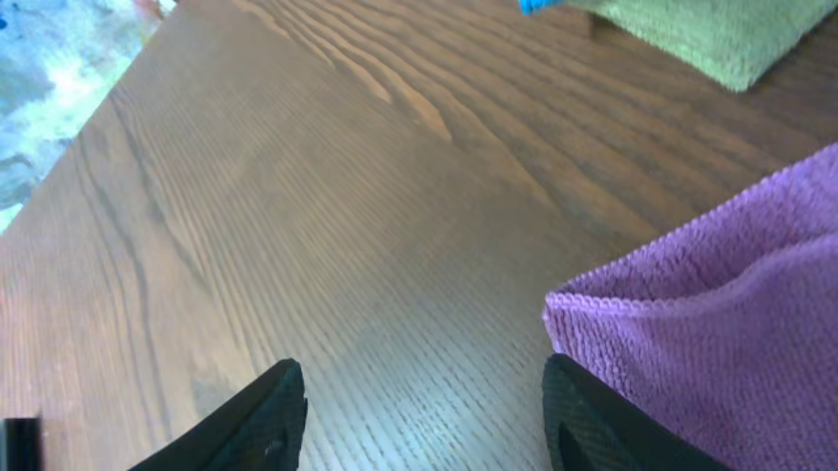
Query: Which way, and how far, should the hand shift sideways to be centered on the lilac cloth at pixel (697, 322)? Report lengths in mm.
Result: 85 millimetres right
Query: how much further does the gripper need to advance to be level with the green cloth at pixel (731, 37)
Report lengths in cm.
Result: about 10.3 centimetres
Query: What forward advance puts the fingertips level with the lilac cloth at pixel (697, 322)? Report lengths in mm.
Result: about 34 millimetres
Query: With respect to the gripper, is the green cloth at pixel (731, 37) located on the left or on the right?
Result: right
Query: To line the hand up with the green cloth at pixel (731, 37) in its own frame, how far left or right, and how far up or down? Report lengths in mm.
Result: 118 millimetres right, then 73 millimetres up
